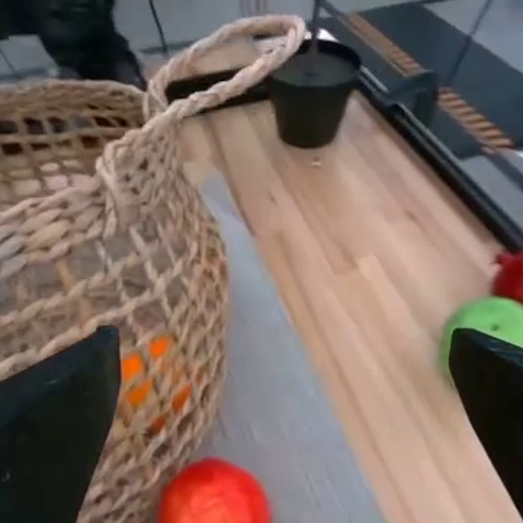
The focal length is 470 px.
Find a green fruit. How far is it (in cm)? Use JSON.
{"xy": [496, 317], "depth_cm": 35.3}
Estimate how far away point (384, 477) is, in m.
0.351
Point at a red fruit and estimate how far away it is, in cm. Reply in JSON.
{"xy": [215, 494], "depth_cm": 28.5}
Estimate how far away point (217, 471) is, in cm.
29.7
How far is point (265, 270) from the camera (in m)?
0.485
